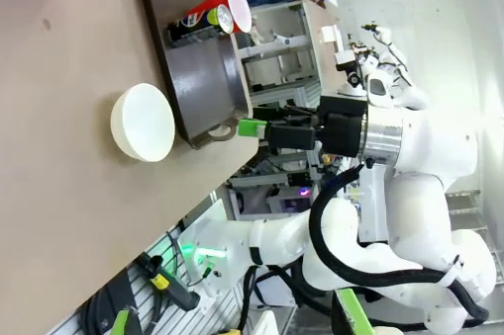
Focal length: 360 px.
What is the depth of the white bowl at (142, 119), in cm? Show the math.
Real span: about 12.1 cm
Edge pixels: (142, 83), (142, 160)
Apparent span = 160 - 83 = 77 px
Depth = focal length * real span / apparent span = 360 * 12.1 / 77 = 56.6 cm
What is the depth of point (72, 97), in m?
0.49
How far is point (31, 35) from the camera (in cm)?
41.7
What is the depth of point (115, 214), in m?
0.57
